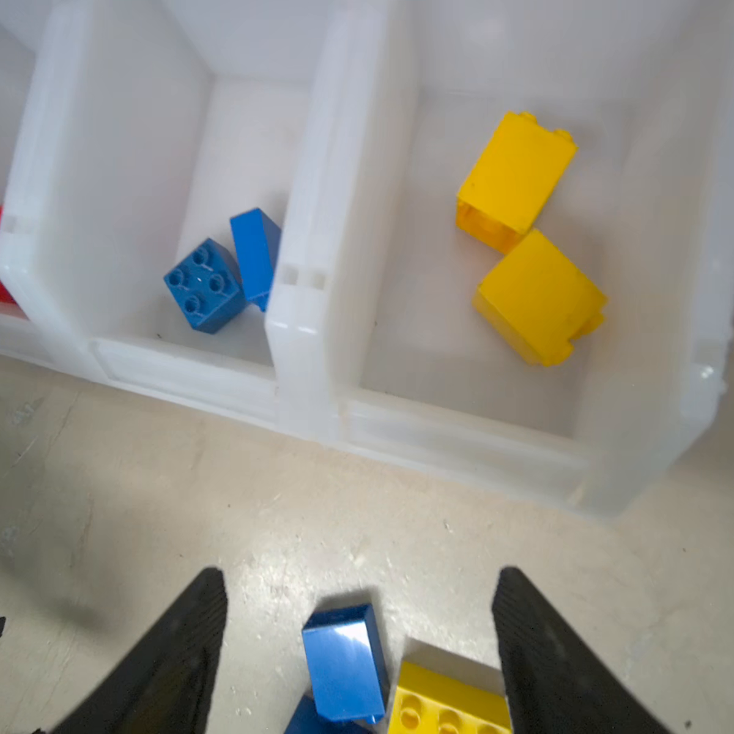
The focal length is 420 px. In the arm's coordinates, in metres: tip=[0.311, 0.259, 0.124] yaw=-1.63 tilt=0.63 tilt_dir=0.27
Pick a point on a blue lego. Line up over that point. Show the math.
Blue lego: at (202, 281)
Where the gripper would land: (407, 501)
Error right in the image ~ -0.098 m
Error up in the image ~ 0.101 m
Image right, in the arm's axes = (cos(yaw), sin(yaw)) = (cos(-1.63), sin(-1.63)) = (-0.059, -0.998)
Image up, in the arm's axes = (-sin(yaw), cos(yaw)) = (0.998, -0.059)
Move = error right * image right + error up * image up = -0.098 * (-0.059, -0.998) + 0.101 * (0.998, -0.059) = (0.107, 0.092) m
Target = tip + move = (0.311, 0.259) + (0.107, 0.092) = (0.418, 0.351) m
Distance to move = sqrt(0.107**2 + 0.092**2) = 0.141 m
Already lined up (within 0.02 m)? 0.141 >= 0.02, so no
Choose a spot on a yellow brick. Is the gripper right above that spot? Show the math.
Yellow brick: at (438, 704)
Where the gripper would land: (407, 501)
Error right in the image ~ 0.013 m
Error up in the image ~ -0.075 m
Image right, in the arm's axes = (cos(yaw), sin(yaw)) = (cos(-1.63), sin(-1.63)) = (-0.059, -0.998)
Image up, in the arm's axes = (-sin(yaw), cos(yaw)) = (0.998, -0.059)
Move = error right * image right + error up * image up = 0.013 * (-0.059, -0.998) + (-0.075) * (0.998, -0.059) = (-0.076, -0.009) m
Target = tip + move = (0.311, 0.259) + (-0.076, -0.009) = (0.235, 0.250) m
Distance to move = sqrt((-0.076)**2 + (-0.009)**2) = 0.077 m
Lined up (within 0.02 m)? 0.077 >= 0.02, so no
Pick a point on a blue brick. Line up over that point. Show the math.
Blue brick: at (254, 230)
Where the gripper would land: (407, 501)
Error right in the image ~ -0.065 m
Error up in the image ~ 0.118 m
Image right, in the arm's axes = (cos(yaw), sin(yaw)) = (cos(-1.63), sin(-1.63)) = (-0.059, -0.998)
Image up, in the arm's axes = (-sin(yaw), cos(yaw)) = (0.998, -0.059)
Move = error right * image right + error up * image up = -0.065 * (-0.059, -0.998) + 0.118 * (0.998, -0.059) = (0.122, 0.058) m
Target = tip + move = (0.311, 0.259) + (0.122, 0.058) = (0.433, 0.317) m
Distance to move = sqrt(0.122**2 + 0.058**2) = 0.135 m
Already lined up (within 0.02 m)? 0.135 >= 0.02, so no
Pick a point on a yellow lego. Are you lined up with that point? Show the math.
Yellow lego: at (503, 194)
Where the gripper would land: (407, 501)
Error right in the image ~ 0.046 m
Error up in the image ~ 0.121 m
Image right, in the arm's axes = (cos(yaw), sin(yaw)) = (cos(-1.63), sin(-1.63)) = (-0.059, -0.998)
Image up, in the arm's axes = (-sin(yaw), cos(yaw)) = (0.998, -0.059)
Move = error right * image right + error up * image up = 0.046 * (-0.059, -0.998) + 0.121 * (0.998, -0.059) = (0.118, -0.053) m
Target = tip + move = (0.311, 0.259) + (0.118, -0.053) = (0.429, 0.206) m
Distance to move = sqrt(0.118**2 + (-0.053)**2) = 0.129 m
Lined up (within 0.02 m)? 0.129 >= 0.02, so no
